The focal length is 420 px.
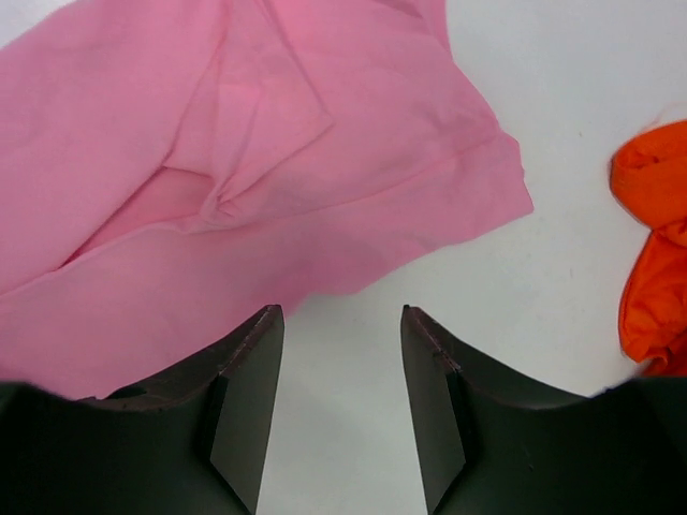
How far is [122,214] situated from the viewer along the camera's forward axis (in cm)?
26.0

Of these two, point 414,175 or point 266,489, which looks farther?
point 266,489

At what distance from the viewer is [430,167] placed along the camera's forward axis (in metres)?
0.309

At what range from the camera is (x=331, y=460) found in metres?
0.367

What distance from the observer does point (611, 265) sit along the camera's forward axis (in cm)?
39.2

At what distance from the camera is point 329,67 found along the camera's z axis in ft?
0.880

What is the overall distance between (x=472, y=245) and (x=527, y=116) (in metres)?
0.106

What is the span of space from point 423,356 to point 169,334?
0.230 meters

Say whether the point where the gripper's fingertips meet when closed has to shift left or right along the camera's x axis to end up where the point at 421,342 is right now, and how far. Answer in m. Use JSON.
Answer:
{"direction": "right", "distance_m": 0.022}

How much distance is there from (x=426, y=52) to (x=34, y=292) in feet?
0.967

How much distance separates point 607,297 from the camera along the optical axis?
15.86 inches

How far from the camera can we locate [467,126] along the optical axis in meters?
0.307

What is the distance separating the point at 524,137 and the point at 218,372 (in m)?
0.315

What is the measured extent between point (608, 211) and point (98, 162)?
401mm

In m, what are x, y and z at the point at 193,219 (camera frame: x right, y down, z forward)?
(-0.094, -0.023, 0.273)

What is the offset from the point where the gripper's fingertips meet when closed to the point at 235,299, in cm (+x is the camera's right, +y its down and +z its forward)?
(-7.3, 1.0, 14.8)

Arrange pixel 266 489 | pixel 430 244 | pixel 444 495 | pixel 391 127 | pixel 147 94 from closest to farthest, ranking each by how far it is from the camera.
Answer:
1. pixel 444 495
2. pixel 147 94
3. pixel 391 127
4. pixel 430 244
5. pixel 266 489

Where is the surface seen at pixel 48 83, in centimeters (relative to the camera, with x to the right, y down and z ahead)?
(-15.9, -9.4, 22.8)

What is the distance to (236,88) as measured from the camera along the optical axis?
0.257 metres

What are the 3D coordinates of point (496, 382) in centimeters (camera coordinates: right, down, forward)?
(2.9, 2.4, 7.9)

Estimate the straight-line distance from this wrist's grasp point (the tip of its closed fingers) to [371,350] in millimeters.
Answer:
204

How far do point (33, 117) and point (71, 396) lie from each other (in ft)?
0.591

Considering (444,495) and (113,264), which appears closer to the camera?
(444,495)

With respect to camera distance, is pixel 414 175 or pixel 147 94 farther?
pixel 414 175

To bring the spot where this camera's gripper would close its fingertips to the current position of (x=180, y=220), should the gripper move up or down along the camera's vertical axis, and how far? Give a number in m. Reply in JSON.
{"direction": "up", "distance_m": 0.043}

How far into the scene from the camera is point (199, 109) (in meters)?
0.255

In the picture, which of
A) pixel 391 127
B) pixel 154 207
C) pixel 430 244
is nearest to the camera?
pixel 154 207
